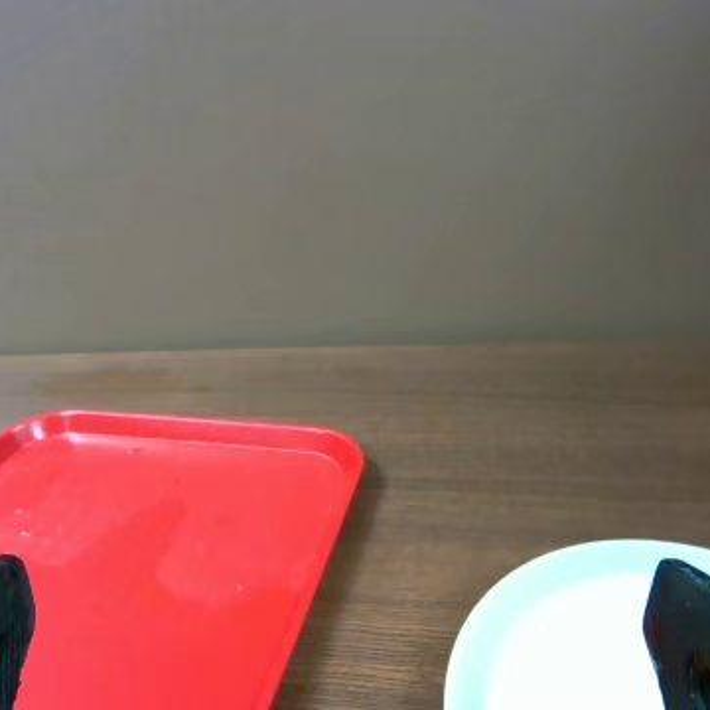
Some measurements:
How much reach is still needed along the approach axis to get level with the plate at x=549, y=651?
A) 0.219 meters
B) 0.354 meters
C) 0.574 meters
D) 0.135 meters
D)

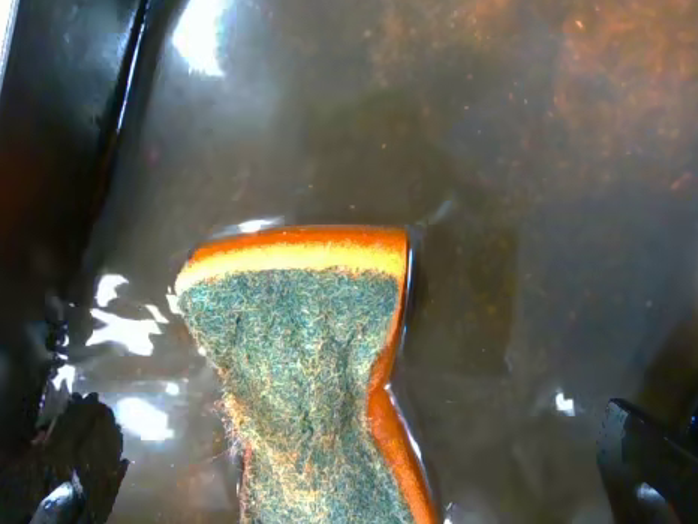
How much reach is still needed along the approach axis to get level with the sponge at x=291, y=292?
0.021 meters

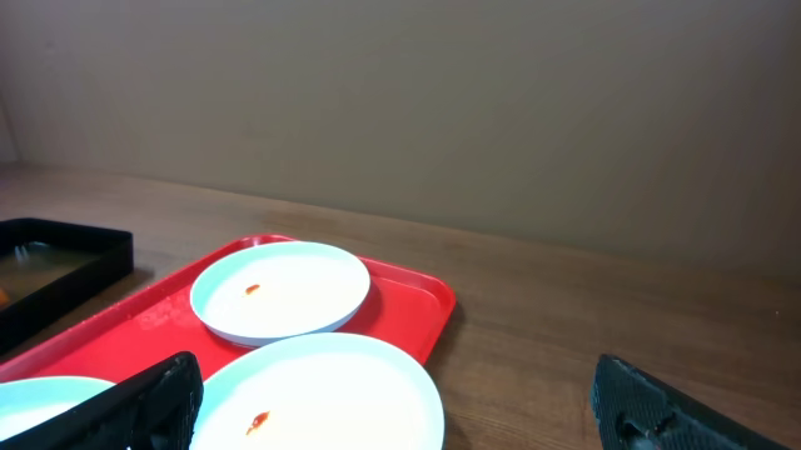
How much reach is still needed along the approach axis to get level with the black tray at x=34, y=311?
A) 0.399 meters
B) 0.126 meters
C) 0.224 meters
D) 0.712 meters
C)

